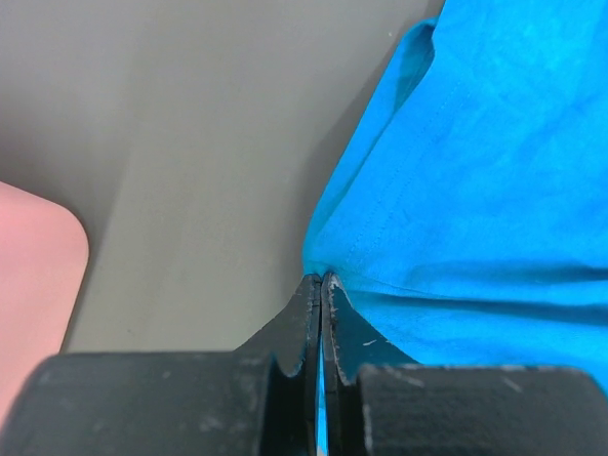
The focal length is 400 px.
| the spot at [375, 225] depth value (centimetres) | 18 |
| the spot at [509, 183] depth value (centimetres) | 17 |
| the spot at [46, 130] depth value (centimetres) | 21 |
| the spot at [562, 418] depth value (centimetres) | 3 |
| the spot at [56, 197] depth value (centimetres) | 21 |
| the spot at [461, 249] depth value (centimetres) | 18 |
